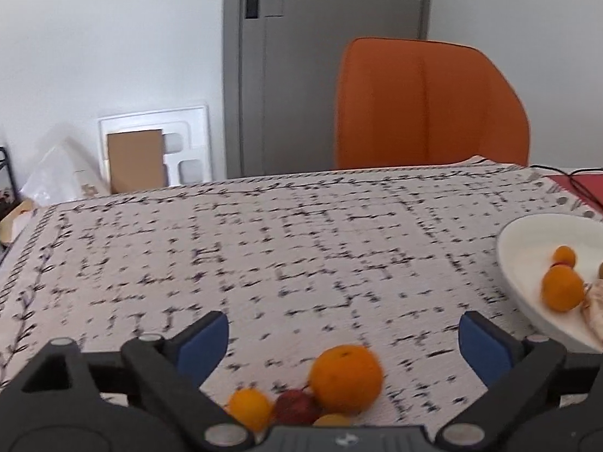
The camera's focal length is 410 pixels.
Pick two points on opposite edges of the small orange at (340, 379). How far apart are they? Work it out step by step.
Real size ≈ 4.2 cm
Edge pixels: (308, 379), (383, 379)
Size in the image = 383 - 308 = 75 px
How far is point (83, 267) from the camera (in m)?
0.307
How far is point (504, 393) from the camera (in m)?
0.070
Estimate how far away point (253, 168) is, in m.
1.728
